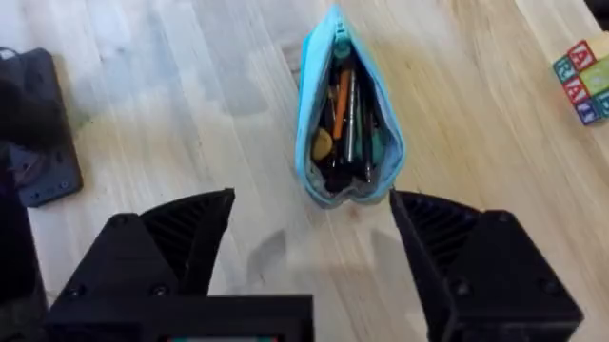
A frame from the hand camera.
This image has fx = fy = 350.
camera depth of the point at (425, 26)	0.463 m
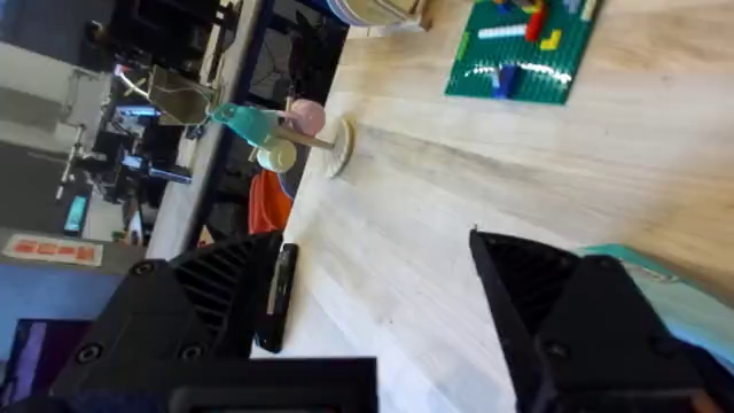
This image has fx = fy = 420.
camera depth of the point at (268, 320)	0.701 m
